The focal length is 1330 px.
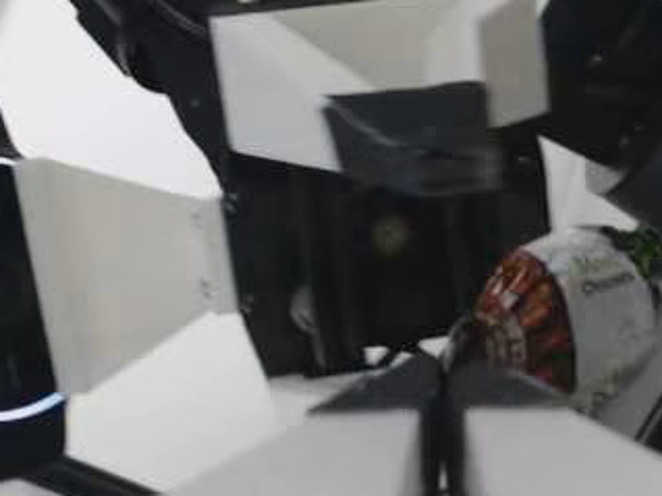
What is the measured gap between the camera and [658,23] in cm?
59.8

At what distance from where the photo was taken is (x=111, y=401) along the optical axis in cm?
93.4

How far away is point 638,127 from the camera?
61.5 centimetres

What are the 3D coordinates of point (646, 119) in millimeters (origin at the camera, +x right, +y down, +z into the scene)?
(147, -60, 611)

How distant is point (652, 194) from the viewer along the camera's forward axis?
0.613 meters

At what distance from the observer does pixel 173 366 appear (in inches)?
36.64

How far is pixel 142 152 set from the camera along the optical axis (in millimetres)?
967

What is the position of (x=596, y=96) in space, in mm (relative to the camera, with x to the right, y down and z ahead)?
(123, -70, 609)

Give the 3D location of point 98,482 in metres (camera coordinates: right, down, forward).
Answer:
(-0.156, 0.159, 0.905)

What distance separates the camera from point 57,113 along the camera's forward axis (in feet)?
3.161

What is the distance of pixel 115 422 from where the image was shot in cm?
93.6

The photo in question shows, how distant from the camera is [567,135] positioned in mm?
629
